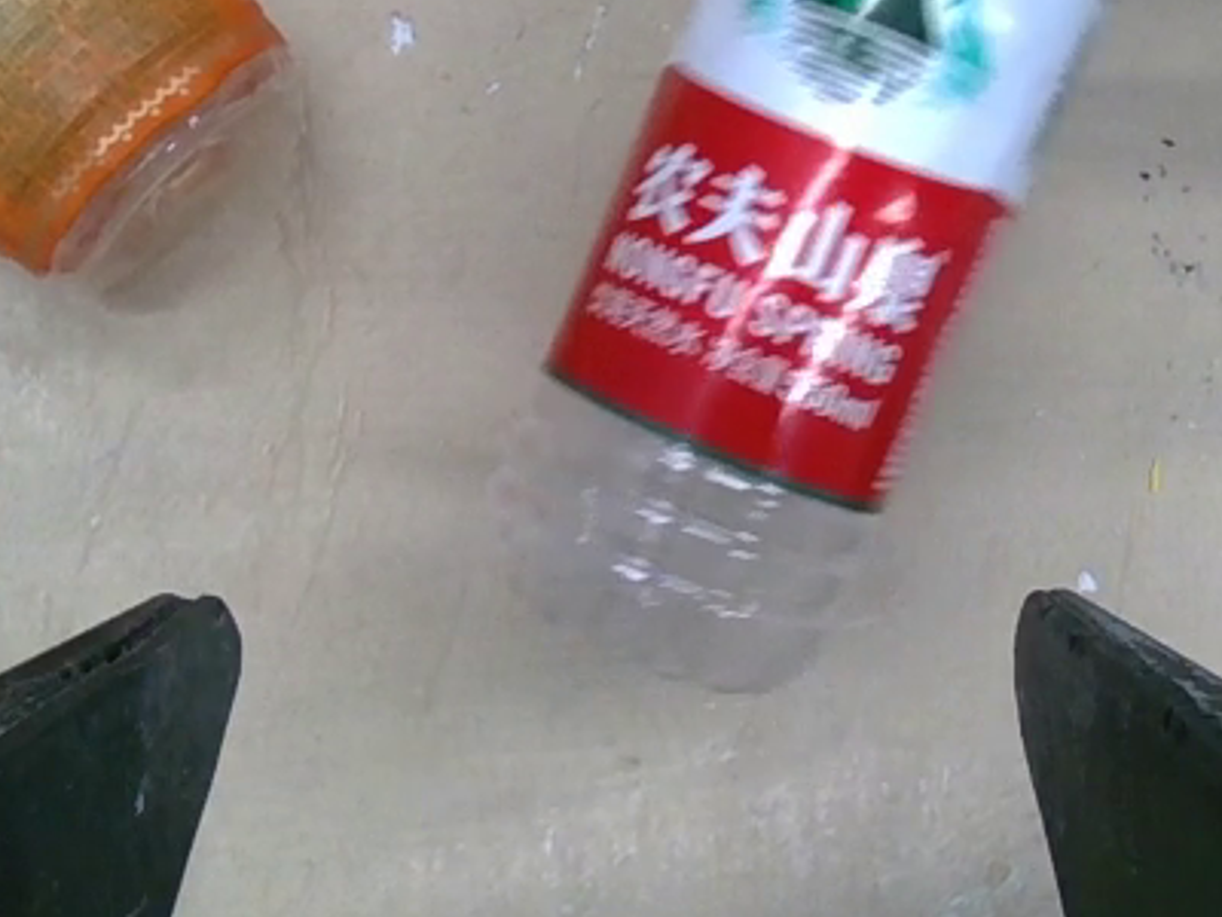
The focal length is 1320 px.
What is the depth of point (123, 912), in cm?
11.9
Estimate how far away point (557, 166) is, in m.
0.30
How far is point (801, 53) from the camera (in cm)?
19.2
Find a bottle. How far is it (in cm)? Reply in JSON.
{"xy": [835, 243], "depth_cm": 19.3}
